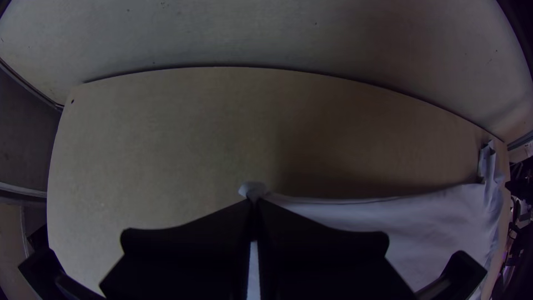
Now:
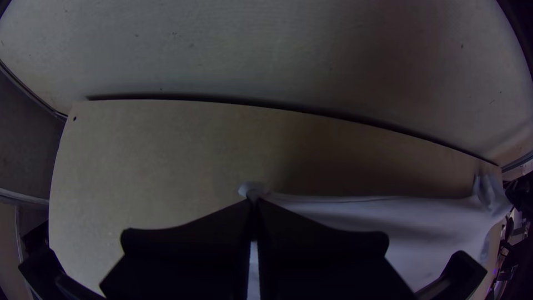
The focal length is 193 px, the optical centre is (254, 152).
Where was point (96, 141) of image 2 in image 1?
[92, 119]
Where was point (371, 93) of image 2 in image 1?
[363, 49]
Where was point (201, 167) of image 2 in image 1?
[192, 128]
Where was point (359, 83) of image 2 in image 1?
[348, 38]
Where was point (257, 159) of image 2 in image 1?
[249, 116]
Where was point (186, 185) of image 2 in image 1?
[177, 148]
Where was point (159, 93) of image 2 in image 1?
[152, 67]
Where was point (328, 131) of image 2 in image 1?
[323, 89]
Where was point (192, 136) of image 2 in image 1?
[184, 100]
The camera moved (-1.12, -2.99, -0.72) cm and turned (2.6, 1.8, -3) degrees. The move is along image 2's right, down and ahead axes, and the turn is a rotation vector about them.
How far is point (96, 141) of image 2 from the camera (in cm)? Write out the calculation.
Match in image 1: (92, 119)
Lens distortion: too large to triangulate
Estimated depth ≈ 16.8 cm
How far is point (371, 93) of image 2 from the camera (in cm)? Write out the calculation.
Match in image 1: (363, 49)
Lens distortion: too large to triangulate
Estimated depth ≈ 16.3 cm
